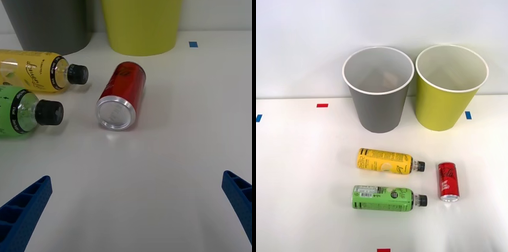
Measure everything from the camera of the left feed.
The real width of the red can near (121,96) is roughly 5.1cm.
